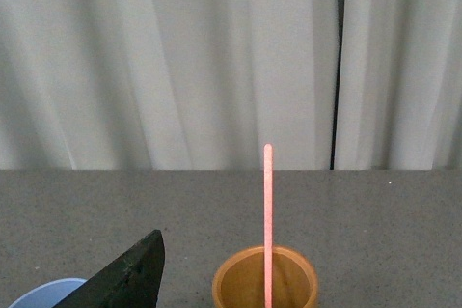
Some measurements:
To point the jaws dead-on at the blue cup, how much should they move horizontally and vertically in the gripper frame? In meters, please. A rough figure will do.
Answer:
left: 0.21, down: 0.20
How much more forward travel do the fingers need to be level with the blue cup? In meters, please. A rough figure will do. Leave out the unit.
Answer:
0.14
